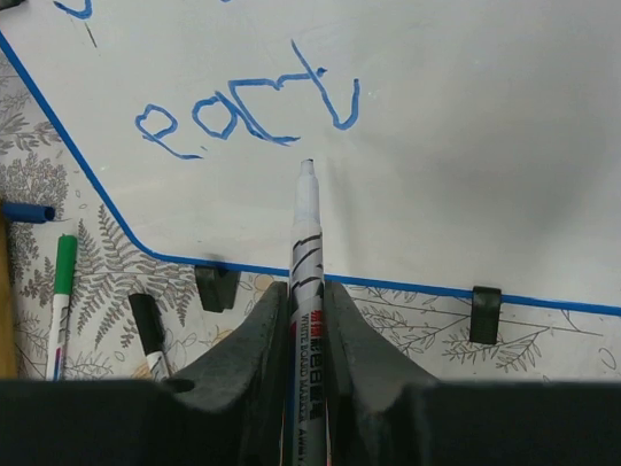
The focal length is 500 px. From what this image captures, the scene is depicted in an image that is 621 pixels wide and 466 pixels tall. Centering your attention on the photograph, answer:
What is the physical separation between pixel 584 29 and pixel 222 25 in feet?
0.393

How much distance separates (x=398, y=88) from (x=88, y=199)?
270 mm

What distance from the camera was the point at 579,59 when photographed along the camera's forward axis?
154mm

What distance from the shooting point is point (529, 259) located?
0.228 m

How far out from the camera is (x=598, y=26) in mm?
145

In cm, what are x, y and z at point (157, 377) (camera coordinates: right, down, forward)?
(-9.4, 8.8, 30.3)

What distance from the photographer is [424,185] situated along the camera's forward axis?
0.214 metres

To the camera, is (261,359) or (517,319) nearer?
(261,359)

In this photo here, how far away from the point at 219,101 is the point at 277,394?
145 millimetres

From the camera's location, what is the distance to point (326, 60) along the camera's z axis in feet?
0.588

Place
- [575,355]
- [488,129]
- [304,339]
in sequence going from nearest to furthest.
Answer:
[304,339]
[488,129]
[575,355]

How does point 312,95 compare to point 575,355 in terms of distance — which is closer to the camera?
point 312,95

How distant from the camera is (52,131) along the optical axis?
39.6 centimetres

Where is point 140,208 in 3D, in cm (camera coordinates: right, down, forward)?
(-9.6, -1.4, 27.9)

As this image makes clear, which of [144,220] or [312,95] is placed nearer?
[312,95]

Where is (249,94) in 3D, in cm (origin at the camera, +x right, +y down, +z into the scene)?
(-2.5, -5.6, 20.0)

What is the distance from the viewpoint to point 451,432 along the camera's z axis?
3.2 centimetres

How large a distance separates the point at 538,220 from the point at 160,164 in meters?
0.181

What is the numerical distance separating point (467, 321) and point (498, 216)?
0.075 metres

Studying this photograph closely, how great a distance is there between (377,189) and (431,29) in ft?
0.260

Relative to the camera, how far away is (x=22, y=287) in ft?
1.187

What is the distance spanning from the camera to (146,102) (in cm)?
22.0

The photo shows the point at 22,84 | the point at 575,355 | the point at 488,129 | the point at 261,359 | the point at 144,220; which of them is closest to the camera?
the point at 261,359
